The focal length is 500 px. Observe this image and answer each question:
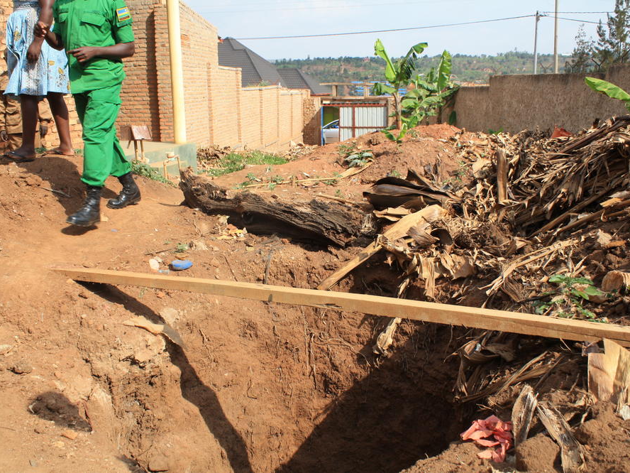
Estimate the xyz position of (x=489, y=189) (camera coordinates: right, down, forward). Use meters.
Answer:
(1.53, -0.41, 4.42)

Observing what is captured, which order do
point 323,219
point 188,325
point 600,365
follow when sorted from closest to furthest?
point 600,365
point 188,325
point 323,219

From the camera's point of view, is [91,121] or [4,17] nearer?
[91,121]

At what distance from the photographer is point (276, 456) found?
373cm

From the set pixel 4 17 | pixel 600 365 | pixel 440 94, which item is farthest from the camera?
pixel 440 94

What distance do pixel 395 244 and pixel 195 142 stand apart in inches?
335

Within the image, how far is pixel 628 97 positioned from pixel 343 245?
362 cm

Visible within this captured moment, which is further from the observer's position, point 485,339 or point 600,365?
point 485,339

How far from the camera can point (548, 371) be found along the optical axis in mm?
2383

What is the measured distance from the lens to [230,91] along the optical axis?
1474 cm

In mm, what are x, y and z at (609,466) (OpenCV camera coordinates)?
(1030, 804, 1756)

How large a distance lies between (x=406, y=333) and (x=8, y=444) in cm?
252

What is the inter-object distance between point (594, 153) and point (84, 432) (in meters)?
3.82

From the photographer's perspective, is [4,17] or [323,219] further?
[4,17]

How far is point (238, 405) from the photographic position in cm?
364

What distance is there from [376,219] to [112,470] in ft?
9.25

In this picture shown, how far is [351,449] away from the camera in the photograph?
3.85 metres

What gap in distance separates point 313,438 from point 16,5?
522 cm

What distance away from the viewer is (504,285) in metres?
3.11

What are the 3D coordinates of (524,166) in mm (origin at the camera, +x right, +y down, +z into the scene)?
(1871, -624, 4491)

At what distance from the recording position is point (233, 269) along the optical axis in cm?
399

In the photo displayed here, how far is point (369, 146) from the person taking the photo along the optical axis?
8.08m

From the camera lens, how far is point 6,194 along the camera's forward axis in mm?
3870
